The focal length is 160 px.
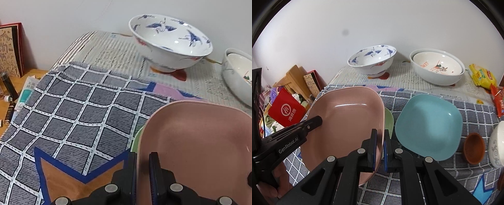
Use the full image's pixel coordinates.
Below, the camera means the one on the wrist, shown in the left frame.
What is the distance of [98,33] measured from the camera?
413 millimetres

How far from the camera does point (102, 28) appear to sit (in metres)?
0.42

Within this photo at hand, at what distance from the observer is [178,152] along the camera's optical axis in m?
0.14

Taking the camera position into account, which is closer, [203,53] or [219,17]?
[203,53]

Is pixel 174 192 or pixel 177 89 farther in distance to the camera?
pixel 177 89

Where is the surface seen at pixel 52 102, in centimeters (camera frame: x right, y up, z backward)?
(-12.2, 0.2, -24.6)

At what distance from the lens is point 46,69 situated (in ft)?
1.89

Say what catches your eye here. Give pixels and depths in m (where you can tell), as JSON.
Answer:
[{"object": "pink square plate", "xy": [204, 154], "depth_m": 0.137}, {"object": "book", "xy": [8, 50]}]

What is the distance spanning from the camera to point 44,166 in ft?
0.54

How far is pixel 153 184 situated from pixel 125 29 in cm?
41.7

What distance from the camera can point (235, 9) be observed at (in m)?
0.29

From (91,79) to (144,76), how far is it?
0.10m

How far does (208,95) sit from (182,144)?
0.687ft

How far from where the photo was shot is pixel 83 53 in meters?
0.34

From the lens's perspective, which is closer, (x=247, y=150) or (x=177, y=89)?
(x=247, y=150)

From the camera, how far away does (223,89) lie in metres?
0.33

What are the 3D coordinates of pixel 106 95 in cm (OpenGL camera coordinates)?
(-3.2, 1.1, -26.2)

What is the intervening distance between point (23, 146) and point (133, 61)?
0.885 feet
